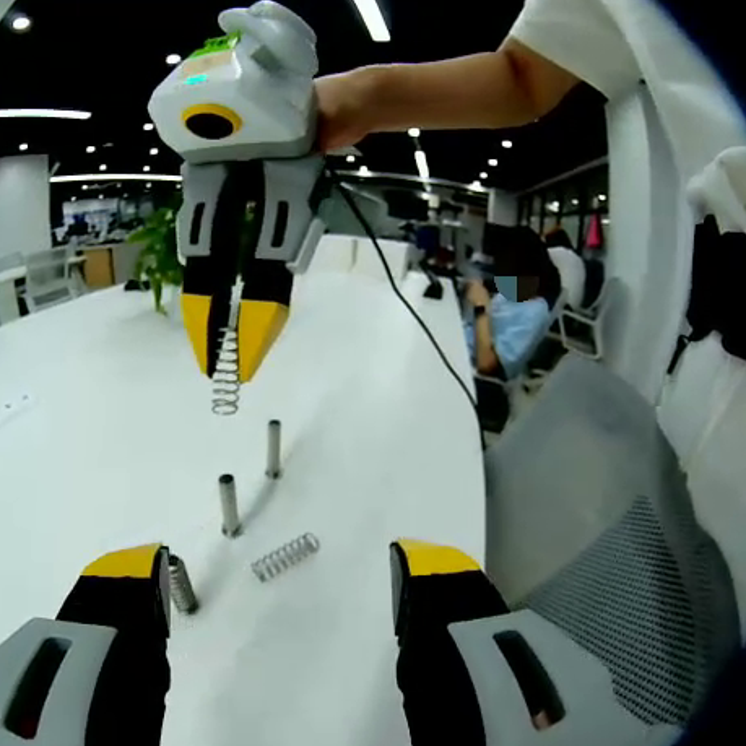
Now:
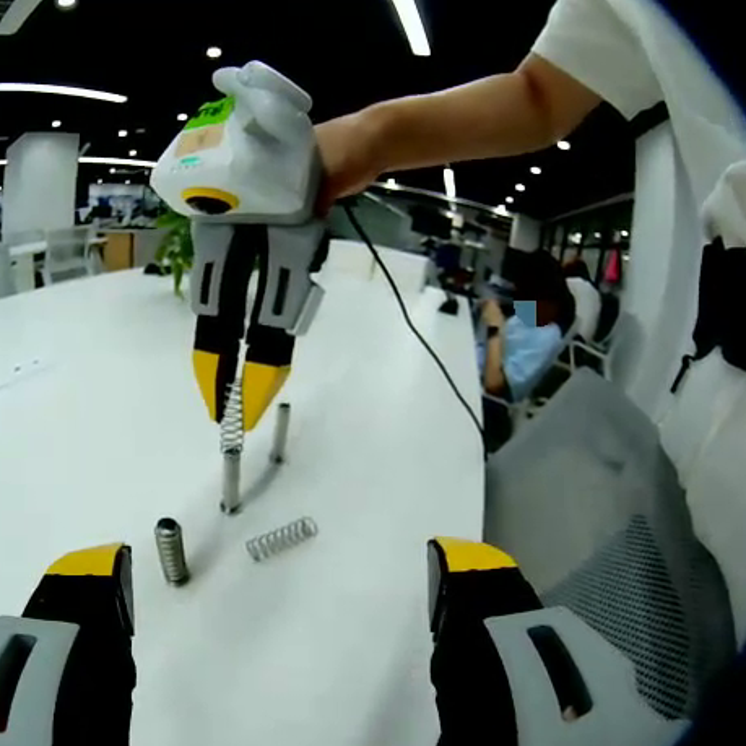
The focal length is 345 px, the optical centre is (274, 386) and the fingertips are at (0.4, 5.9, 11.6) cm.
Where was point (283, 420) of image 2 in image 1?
[275, 437]
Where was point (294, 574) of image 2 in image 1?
[301, 590]
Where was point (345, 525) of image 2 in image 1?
[347, 536]
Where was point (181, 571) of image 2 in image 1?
[190, 600]
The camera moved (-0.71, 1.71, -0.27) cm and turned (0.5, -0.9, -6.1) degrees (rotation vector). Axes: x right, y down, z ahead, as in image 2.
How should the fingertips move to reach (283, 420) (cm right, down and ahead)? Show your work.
In image 1: (275, 437)
Lens distortion: small
Corrected for the turn = (275, 437) rotated by (-0.5, 0.9, 6.1) degrees = (275, 440)
Parallax in y = 440 - 420 = 20 px
Pixels from centre = 440 - 386 = 54 px
Depth = (focal length * move down - pixels from centre * move ahead) / parallax = (345 * 1.71 - 54 * (-0.27)) / 20 = (589.95 - (-14.58)) / 20 = 604.53 / 20 = 30.2 cm
Right of the camera = (x - centre x) * depth / focal length = (283 - 274) * 30.2 / 345 = 0.8 cm
Down from the camera = (y - centre y) * depth / focal length = (420 - 386) * 30.2 / 345 = 3.0 cm
From the fingertips = (right, down, depth) - fingertips = (0.8, 3.0, 30.2) - (0.4, 5.9, 11.6) = (0.4, -2.9, 18.6) cm
Is that point where the fingertips would close? no
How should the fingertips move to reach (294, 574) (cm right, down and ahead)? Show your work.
In image 1: (301, 590)
Lens distortion: too large to triangulate
Depth by eye ≈ 21.6 cm
Right of the camera ≈ 1.4 cm
Down from the camera ≈ 13.2 cm
From the fingertips = (right, down, depth) - fingertips = (1.4, 13.2, 21.6) - (0.4, 5.9, 11.6) = (1.0, 7.3, 10.0) cm
Is that point where the fingertips would close? no
